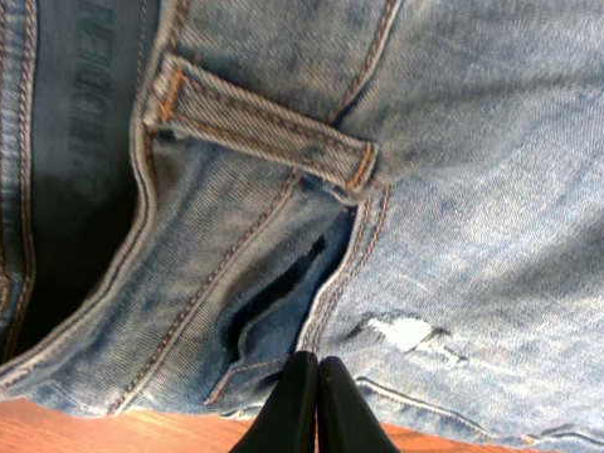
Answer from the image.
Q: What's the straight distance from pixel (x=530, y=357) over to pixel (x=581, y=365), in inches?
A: Going straight from pixel (x=530, y=357) to pixel (x=581, y=365) covers 1.1 inches.
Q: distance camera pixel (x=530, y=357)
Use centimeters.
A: The distance from the camera to pixel (x=530, y=357) is 19.3 centimeters.
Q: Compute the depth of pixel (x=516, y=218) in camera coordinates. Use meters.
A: The camera is separated from pixel (x=516, y=218) by 0.151 meters.
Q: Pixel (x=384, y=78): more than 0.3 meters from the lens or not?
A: No.
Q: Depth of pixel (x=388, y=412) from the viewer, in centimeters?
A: The distance between the lens and pixel (x=388, y=412) is 20.8 centimeters.
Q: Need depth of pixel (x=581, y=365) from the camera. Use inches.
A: The depth of pixel (x=581, y=365) is 7.7 inches.
